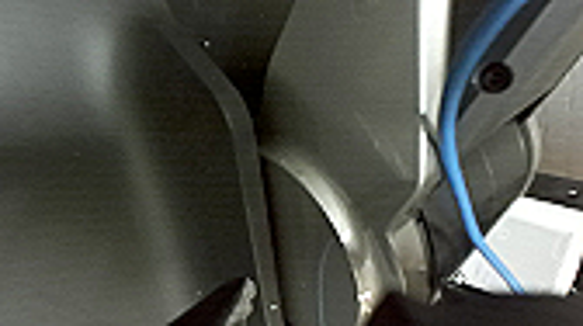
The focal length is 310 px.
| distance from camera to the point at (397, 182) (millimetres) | 99 |
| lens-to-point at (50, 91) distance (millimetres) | 117 |
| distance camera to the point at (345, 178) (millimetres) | 113 |
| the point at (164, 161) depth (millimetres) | 137 |
